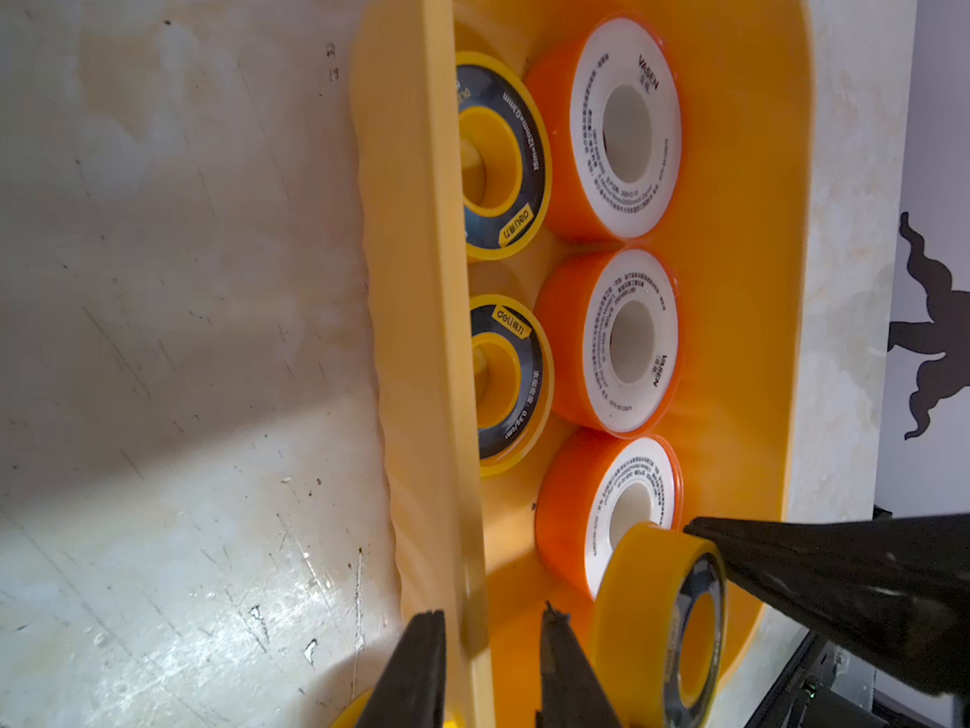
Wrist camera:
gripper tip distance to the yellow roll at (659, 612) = 55 millimetres.
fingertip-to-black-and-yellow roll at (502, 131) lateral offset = Right by 6 millimetres.
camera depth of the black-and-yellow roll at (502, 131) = 140 millimetres.
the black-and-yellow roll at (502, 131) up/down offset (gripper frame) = Up by 88 millimetres.
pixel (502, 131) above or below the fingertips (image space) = Above.
